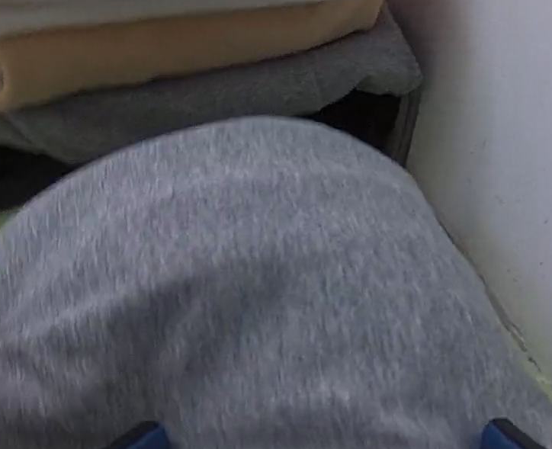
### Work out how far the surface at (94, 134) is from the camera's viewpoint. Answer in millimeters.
266 mm

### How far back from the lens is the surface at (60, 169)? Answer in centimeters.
28.1 cm

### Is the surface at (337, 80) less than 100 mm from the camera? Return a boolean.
false

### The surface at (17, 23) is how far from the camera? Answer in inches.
8.4 in

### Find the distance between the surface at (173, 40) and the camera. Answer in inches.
9.7 in

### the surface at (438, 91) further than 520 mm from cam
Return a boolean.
false

